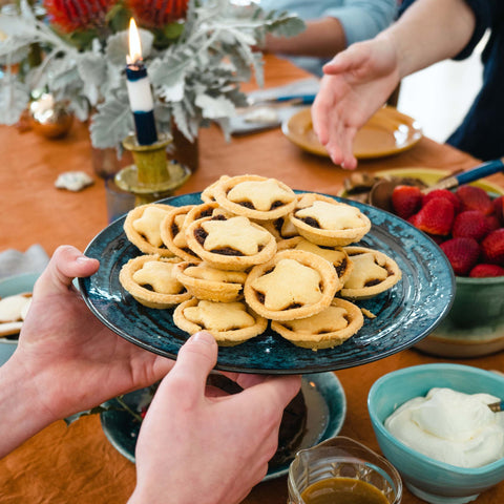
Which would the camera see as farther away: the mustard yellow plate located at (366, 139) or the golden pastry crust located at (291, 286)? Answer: It's the mustard yellow plate.
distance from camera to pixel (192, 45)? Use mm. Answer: Close to 1013 millimeters.
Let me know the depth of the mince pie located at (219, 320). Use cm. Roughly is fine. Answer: Roughly 62 centimeters.
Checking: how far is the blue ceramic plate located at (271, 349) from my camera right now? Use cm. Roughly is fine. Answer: I'd estimate 60 centimeters.
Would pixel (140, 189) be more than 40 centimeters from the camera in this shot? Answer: Yep
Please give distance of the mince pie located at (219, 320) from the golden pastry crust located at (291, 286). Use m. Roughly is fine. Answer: Estimated: 0.06 meters.
